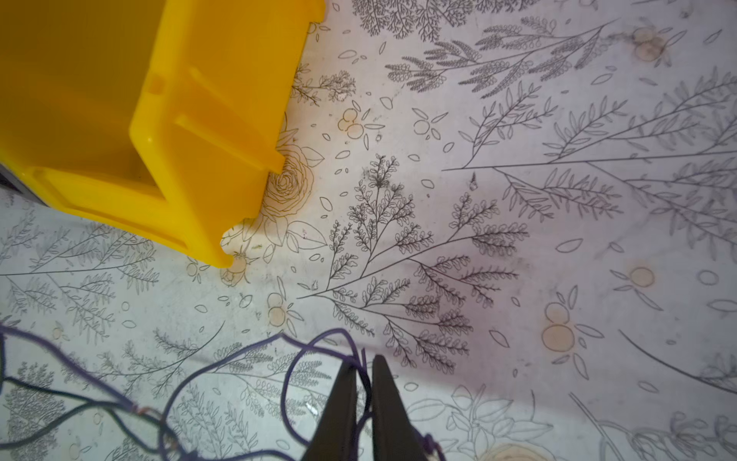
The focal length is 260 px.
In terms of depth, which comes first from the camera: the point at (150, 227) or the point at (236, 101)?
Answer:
point at (236, 101)
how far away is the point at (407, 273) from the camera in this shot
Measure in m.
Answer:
0.133
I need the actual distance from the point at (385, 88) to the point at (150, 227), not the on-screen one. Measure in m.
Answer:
0.142
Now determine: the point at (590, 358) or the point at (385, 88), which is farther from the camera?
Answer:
point at (385, 88)
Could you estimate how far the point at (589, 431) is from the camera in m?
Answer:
0.109
